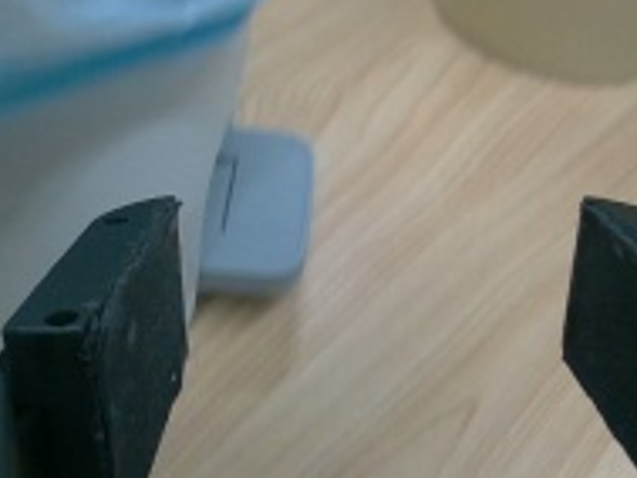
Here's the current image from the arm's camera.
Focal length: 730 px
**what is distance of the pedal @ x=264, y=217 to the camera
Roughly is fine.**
Around 25 cm.

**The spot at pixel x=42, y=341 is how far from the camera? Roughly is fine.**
About 7 cm.

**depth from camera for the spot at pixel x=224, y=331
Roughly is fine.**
It's 25 cm away.

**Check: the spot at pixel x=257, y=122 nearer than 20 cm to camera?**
no

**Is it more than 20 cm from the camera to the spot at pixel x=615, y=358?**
no

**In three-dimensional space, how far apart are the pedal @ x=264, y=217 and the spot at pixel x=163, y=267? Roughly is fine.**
14 cm or so.

